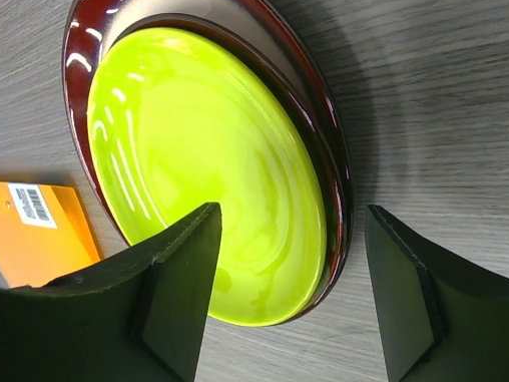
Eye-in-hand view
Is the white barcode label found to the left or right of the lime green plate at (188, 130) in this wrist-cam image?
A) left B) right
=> A)
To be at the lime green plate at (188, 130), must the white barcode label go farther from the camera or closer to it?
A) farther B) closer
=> B)
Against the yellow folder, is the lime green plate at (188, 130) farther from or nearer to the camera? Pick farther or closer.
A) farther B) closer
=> B)
